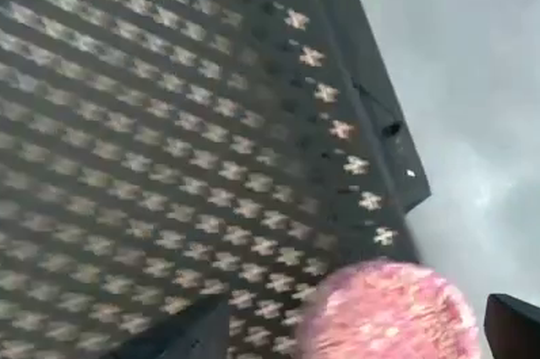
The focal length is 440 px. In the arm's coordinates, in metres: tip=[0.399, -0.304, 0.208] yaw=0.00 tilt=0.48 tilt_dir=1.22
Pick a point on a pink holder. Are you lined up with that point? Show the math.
Pink holder: at (387, 352)
Spot straight below the gripper: (338, 302)
Gap right in the image ≈ 0.016 m
Gap up in the image ≈ -0.016 m
Image right, in the arm's axes = (cos(yaw), sin(yaw)) = (cos(0.00), sin(0.00)) = (1.000, 0.000)
Image up, in the arm's axes = (-sin(yaw), cos(yaw)) = (0.000, 1.000)
Move = gap right · image right + gap up · image up = 0.016 · (1.000, 0.000) + (-0.016) · (0.000, 1.000) = (0.016, -0.016) m
Target = tip + move = (0.399, -0.304) + (0.016, -0.016) = (0.415, -0.320) m
Length of the move = √(0.016² + (-0.016)²) = 0.023 m
Lined up (within 0.02 m)? 0.023 ≥ 0.02, so no
